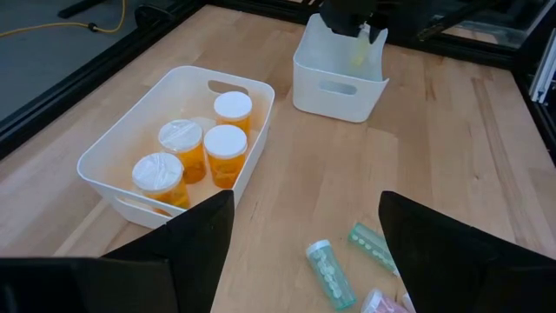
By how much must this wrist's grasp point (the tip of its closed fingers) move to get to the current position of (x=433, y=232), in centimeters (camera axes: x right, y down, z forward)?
(3.0, 0.0, -3.6)

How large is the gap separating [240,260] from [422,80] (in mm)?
496

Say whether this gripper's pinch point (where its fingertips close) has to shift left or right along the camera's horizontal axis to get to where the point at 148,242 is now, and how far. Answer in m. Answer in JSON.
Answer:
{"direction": "left", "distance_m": 0.042}

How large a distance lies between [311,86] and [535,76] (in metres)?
0.47

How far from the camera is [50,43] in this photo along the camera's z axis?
6.880 ft

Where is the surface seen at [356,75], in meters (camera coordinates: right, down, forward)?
(0.149, -0.165, 0.550)

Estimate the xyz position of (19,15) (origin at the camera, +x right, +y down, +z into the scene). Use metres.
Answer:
(-2.183, -1.208, 2.339)

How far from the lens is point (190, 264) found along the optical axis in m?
0.07

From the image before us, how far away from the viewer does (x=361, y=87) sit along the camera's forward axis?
1.323 feet

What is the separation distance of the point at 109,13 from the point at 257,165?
296.2 cm

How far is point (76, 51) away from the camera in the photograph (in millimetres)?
2066

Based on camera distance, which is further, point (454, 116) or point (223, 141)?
point (454, 116)

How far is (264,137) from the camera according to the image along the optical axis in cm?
36.9

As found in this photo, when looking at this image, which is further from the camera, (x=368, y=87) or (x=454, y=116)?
(x=454, y=116)

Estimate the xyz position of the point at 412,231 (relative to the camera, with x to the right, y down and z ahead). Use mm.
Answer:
(39, 21, 83)

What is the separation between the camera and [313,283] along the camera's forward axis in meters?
0.28

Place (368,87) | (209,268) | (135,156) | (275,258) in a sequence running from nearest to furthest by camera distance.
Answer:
(209,268), (275,258), (135,156), (368,87)

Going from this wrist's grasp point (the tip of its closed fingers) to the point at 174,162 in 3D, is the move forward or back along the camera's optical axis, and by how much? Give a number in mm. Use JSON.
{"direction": "forward", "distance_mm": 167}

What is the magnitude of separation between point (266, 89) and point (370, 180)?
0.599 ft

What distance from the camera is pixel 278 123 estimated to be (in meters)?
0.44

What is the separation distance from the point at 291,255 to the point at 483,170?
12.47 inches

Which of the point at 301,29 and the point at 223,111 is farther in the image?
the point at 301,29

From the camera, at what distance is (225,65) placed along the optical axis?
532 millimetres

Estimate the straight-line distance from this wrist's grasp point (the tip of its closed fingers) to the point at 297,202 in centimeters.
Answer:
23.8

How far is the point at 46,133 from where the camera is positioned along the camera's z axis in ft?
1.25

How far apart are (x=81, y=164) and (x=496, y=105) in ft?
2.16

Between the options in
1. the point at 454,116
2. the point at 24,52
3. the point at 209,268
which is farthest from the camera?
the point at 24,52
